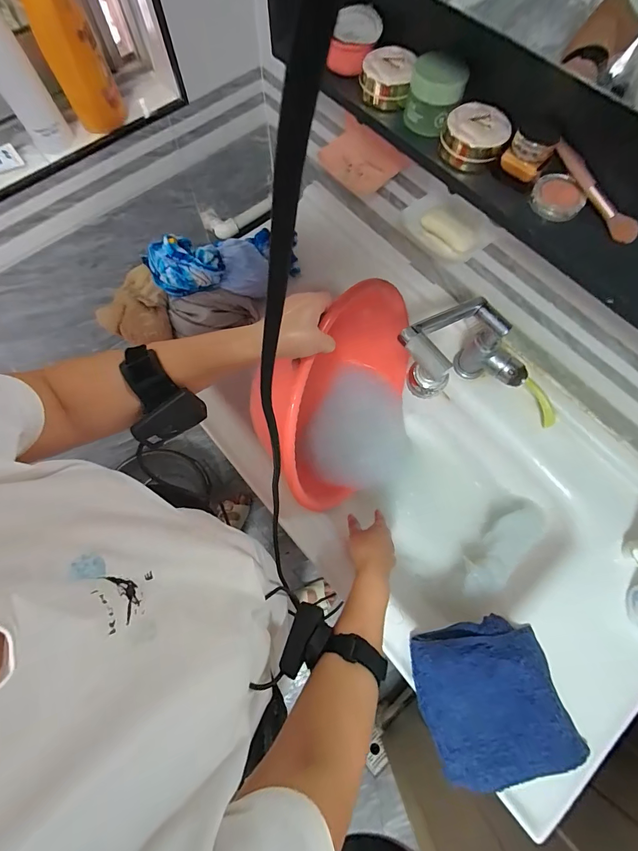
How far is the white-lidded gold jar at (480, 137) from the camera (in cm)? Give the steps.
Edges: (439, 137), (511, 137)
Real span ≈ 8.4 cm
Apparent span = 511 - 439 = 72 px
Focal length ≈ 360 px
Distance from the camera = focal length * real span / apparent span = 360 * 8.4 / 72 = 42.0 cm
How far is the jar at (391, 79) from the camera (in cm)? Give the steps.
Edges: (387, 45), (387, 112)
Real span ≈ 8.4 cm
Apparent span = 112 - 45 = 67 px
Distance from the camera = focal length * real span / apparent span = 360 * 8.4 / 67 = 45.1 cm
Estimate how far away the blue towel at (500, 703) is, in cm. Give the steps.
Edges: (461, 622), (526, 782)
Real span ≈ 23.1 cm
Apparent span = sqrt((526 - 461)^2 + (782 - 622)^2) = 173 px
Distance from the camera = focal length * real span / apparent span = 360 * 23.1 / 173 = 48.1 cm
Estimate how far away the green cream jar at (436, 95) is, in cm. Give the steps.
Edges: (446, 56), (419, 136)
Real span ≈ 10.0 cm
Apparent span = sqrt((446 - 419)^2 + (136 - 56)^2) = 84 px
Distance from the camera = focal length * real span / apparent span = 360 * 10.0 / 84 = 42.9 cm
